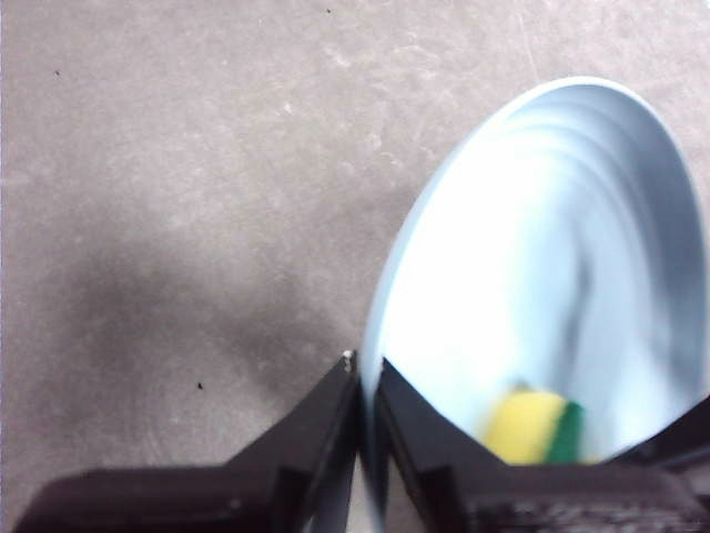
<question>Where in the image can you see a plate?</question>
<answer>[555, 257]</answer>
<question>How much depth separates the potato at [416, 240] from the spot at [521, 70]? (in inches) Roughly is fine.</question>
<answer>The camera can't see the potato from here.</answer>
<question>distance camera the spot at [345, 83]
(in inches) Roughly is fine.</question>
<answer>Seen from the camera, the spot at [345, 83] lies at a depth of 17 inches.</answer>
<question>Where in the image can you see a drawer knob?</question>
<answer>I can't answer that: there isn't a drawer knob in the photo.</answer>
